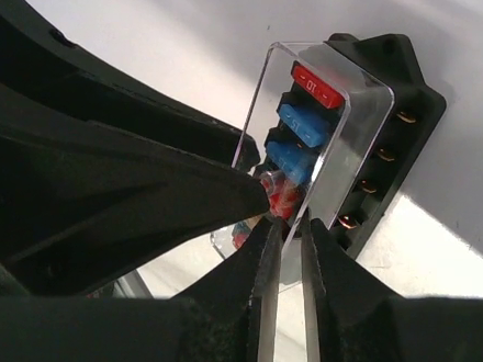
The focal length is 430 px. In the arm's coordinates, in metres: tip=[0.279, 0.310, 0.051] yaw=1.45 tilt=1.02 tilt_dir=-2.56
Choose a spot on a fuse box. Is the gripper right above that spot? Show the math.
Fuse box: pixel (344, 115)
Spot straight below the gripper: (295, 223)
Gap right in the image ≈ 0.022 m
Gap up in the image ≈ 0.038 m
Image right, in the arm's axes = (cos(yaw), sin(yaw)) = (cos(1.45), sin(1.45)) = (0.121, 0.993)
Image up, in the arm's axes = (-sin(yaw), cos(yaw)) = (-0.993, 0.121)
Move = gap right · image right + gap up · image up = 0.022 · (0.121, 0.993) + 0.038 · (-0.993, 0.121) = (-0.035, 0.026) m
New position = tip + move = (0.279, 0.310) + (-0.035, 0.026) = (0.244, 0.336) m
Length of the move = √((-0.035)² + 0.026²) = 0.044 m
Lined up (within 0.02 m)? 0.044 ≥ 0.02, so no
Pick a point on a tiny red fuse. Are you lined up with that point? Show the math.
Tiny red fuse: pixel (316, 88)
Spot straight below the gripper: (295, 223)
Gap right in the image ≈ 0.010 m
Gap up in the image ≈ 0.047 m
Image right, in the arm's axes = (cos(yaw), sin(yaw)) = (cos(1.45), sin(1.45)) = (0.121, 0.993)
Image up, in the arm's axes = (-sin(yaw), cos(yaw)) = (-0.993, 0.121)
Move = gap right · image right + gap up · image up = 0.010 · (0.121, 0.993) + 0.047 · (-0.993, 0.121) = (-0.045, 0.016) m
New position = tip + move = (0.279, 0.310) + (-0.045, 0.016) = (0.234, 0.326) m
Length of the move = √((-0.045)² + 0.016²) = 0.048 m
Lined up (within 0.02 m)? 0.048 ≥ 0.02, so no
